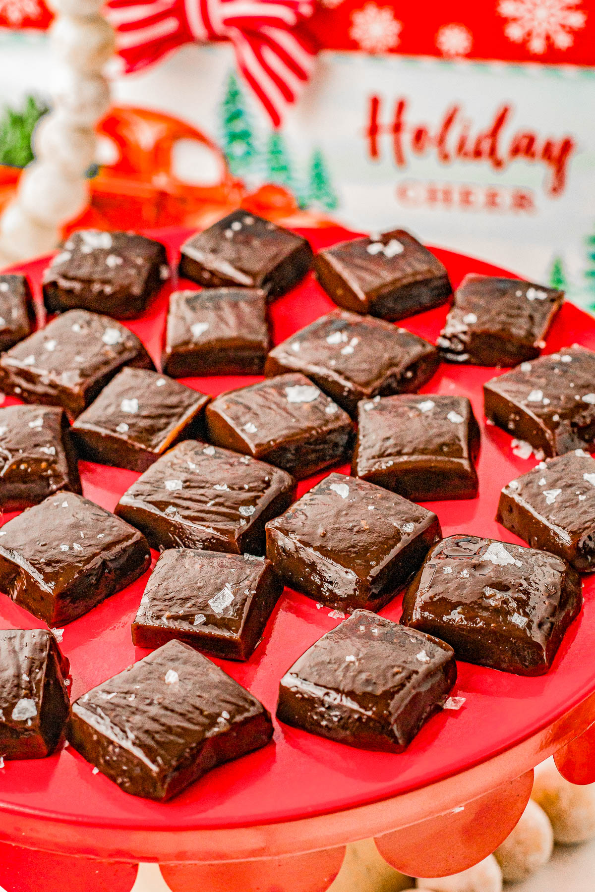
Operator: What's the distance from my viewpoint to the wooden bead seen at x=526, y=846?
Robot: 11.4 in.
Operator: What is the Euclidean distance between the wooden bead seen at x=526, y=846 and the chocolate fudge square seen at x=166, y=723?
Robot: 3.6 in.
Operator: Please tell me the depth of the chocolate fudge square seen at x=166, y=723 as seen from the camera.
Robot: 9.3 in.
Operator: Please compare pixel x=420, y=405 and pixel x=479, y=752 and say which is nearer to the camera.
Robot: Pixel x=479, y=752.
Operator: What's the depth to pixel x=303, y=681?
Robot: 9.6 in.
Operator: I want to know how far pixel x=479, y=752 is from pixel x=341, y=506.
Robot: 2.2 in.
